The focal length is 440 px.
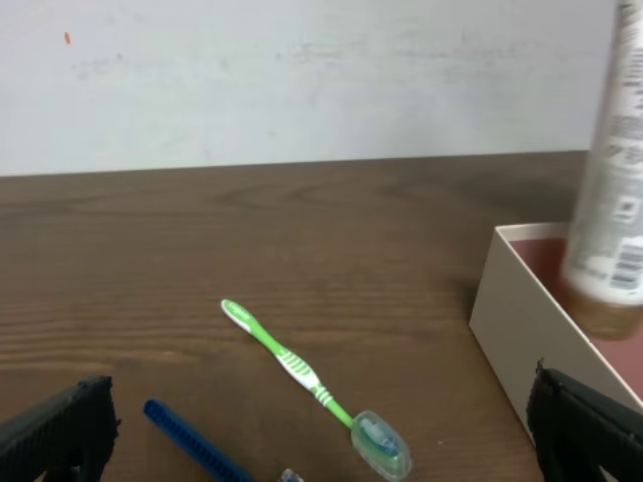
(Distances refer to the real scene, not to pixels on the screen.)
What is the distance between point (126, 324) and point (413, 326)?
0.226 meters

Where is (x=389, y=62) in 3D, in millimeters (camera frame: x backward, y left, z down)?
(-551, -85, -226)

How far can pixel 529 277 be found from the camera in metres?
0.263

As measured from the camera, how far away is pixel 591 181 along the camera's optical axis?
0.237m

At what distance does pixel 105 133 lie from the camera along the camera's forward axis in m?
0.550

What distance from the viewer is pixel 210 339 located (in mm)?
329

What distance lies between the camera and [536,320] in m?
0.263

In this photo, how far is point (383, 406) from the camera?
0.282 metres

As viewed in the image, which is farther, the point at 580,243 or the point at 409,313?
the point at 409,313

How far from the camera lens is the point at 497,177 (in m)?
0.578

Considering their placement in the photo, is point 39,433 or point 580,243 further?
point 580,243

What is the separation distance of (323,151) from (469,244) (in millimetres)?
254

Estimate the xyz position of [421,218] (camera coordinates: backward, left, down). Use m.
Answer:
(-0.484, -0.110, -0.024)

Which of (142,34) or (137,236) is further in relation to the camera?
(142,34)

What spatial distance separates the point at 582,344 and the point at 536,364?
0.135 feet

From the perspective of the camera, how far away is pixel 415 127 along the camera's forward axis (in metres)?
0.605

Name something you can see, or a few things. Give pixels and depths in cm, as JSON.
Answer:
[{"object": "white tube", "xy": [639, 147], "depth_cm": 21.3}]

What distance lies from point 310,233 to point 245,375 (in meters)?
0.191
